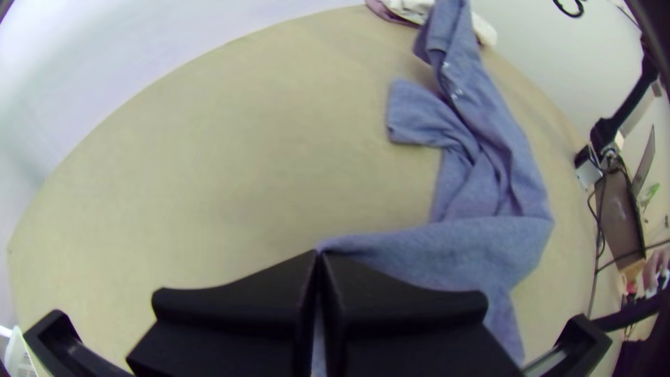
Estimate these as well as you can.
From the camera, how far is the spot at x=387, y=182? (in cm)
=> 22.0 cm
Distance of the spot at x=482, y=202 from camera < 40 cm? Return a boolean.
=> True
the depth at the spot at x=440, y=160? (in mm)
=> 236 mm
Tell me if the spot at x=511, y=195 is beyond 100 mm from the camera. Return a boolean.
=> True
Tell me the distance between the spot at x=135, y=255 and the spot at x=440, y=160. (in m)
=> 0.318 m
